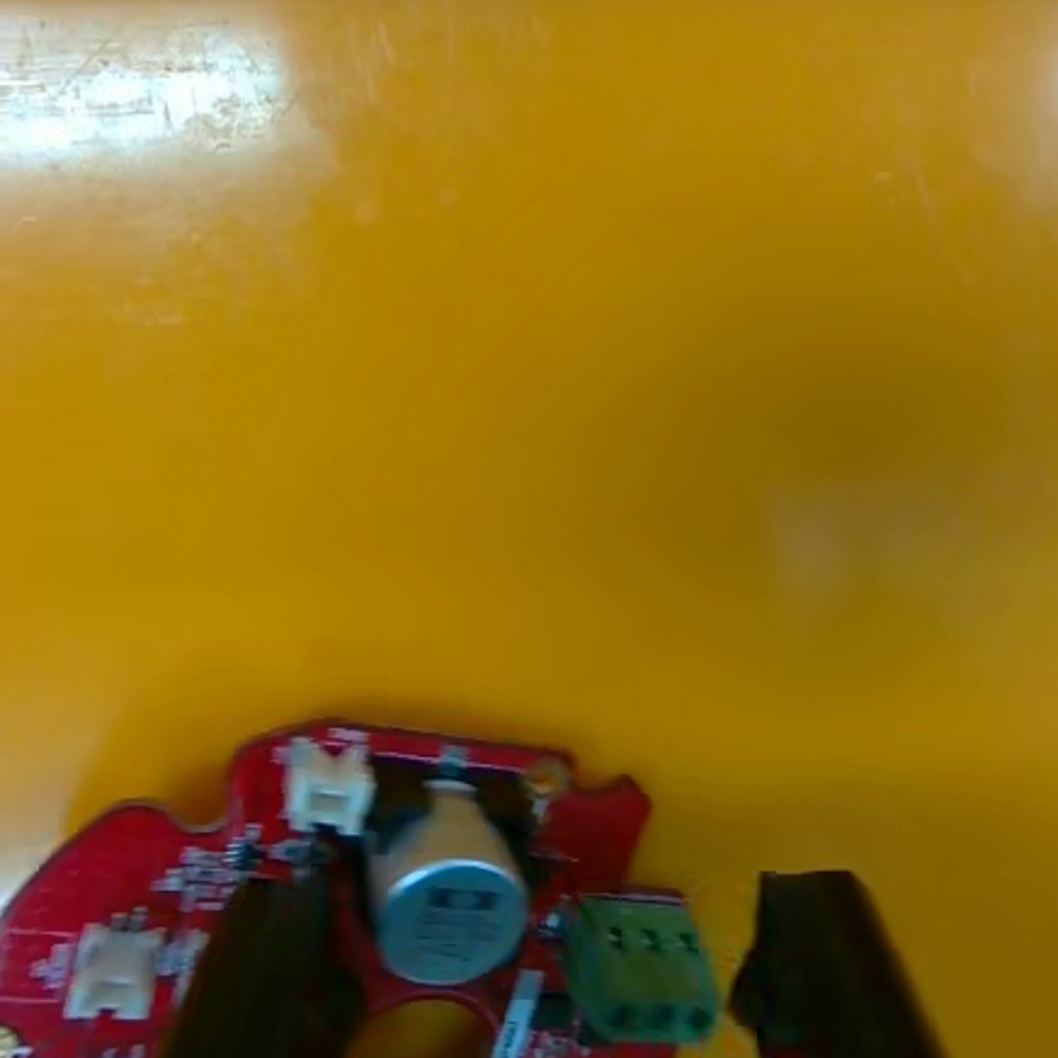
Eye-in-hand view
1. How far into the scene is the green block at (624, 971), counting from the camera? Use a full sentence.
The camera is separated from the green block at (624, 971) by 4.4 in.
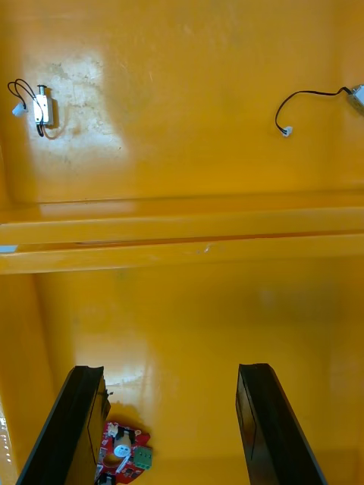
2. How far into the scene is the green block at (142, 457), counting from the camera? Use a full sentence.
The camera is separated from the green block at (142, 457) by 11.2 in.
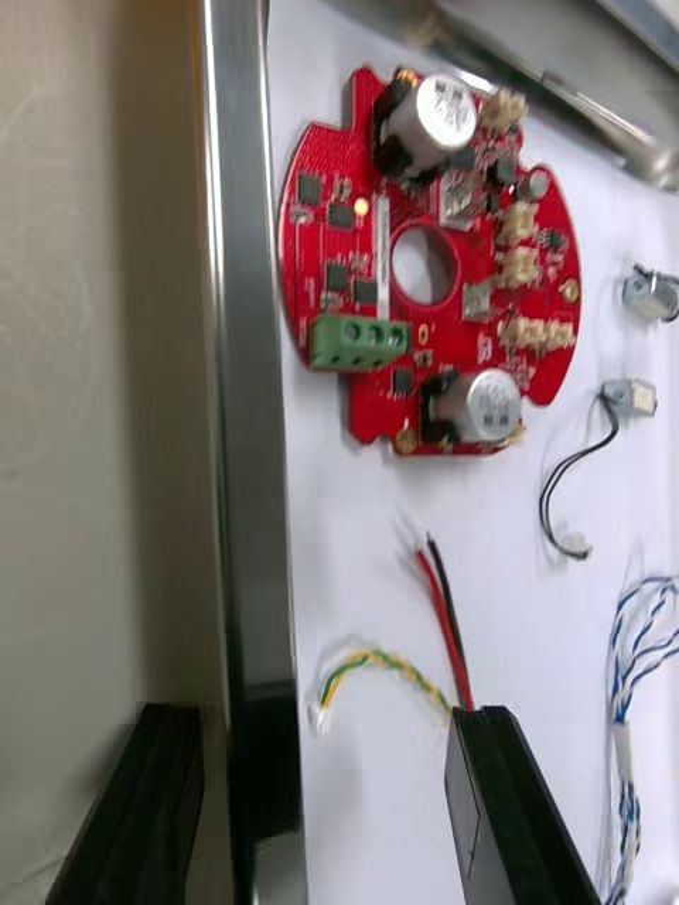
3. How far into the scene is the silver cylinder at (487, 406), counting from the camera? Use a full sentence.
The camera is separated from the silver cylinder at (487, 406) by 4.9 in.
